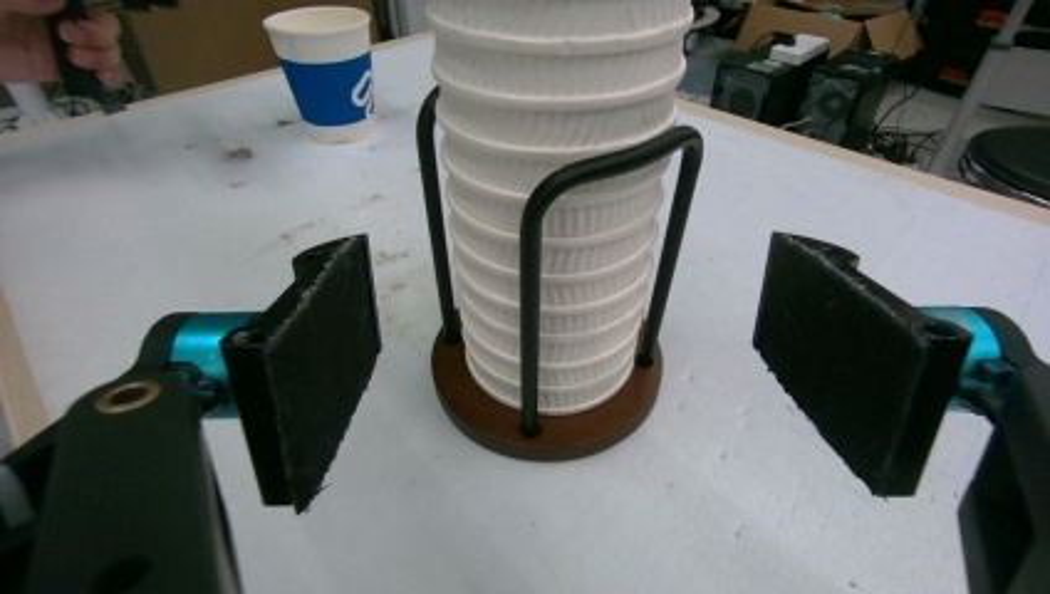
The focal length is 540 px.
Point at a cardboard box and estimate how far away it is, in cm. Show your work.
Location: (863, 25)
Edge pixels: (744, 24), (915, 31)
Size in the image = √((915 − 744)² + (31 − 24)²) = 171 px
Actual size ≈ 70.6 cm
Distance = focal length × actual size ÷ size in the image = 540 × 70.6 ÷ 171 = 222.9 cm
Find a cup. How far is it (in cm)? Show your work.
Location: (318, 33)
Edge pixels: (285, 76), (372, 72)
Size in the image = √((372 − 285)² + (76 − 72)²) = 87 px
Actual size ≈ 6.6 cm
Distance = focal length × actual size ÷ size in the image = 540 × 6.6 ÷ 87 = 41.0 cm
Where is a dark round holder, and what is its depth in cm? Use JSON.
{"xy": [565, 436], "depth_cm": 21.6}
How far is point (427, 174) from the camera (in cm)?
20.2
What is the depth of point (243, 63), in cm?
172.9
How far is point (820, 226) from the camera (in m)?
0.353
